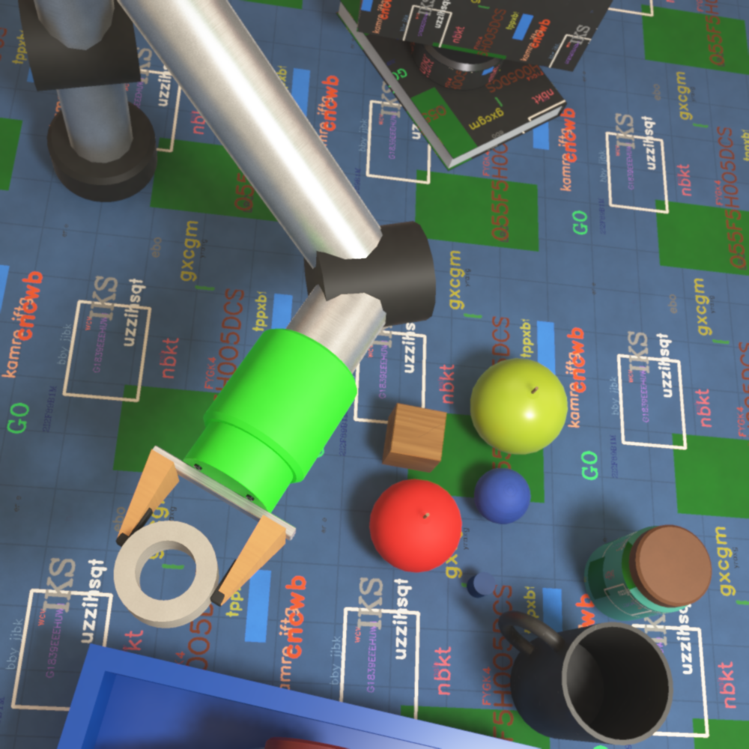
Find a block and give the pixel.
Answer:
(414, 438)

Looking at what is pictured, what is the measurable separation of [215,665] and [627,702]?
0.289 metres

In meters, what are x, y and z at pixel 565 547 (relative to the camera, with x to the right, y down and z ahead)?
(0.149, 0.135, 0.725)

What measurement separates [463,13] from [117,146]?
0.981 ft

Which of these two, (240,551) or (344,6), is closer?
(240,551)

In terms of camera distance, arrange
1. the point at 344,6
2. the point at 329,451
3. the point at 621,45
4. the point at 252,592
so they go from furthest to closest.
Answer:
the point at 621,45
the point at 344,6
the point at 329,451
the point at 252,592

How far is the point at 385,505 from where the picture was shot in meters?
0.661

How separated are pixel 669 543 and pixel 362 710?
0.237 meters

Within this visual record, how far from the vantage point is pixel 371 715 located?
589mm

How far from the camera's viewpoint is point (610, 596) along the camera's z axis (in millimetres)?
674

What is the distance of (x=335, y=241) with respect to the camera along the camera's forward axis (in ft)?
1.811

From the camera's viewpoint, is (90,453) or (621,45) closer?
(90,453)

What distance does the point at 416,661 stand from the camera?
0.678 metres

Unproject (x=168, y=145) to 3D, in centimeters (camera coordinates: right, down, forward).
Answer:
(-17.5, -19.4, 78.7)

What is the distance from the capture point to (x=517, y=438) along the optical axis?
69.2 centimetres

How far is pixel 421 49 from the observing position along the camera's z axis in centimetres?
80.6

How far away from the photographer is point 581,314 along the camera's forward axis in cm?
79.7

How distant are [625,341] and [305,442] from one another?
15.01 inches
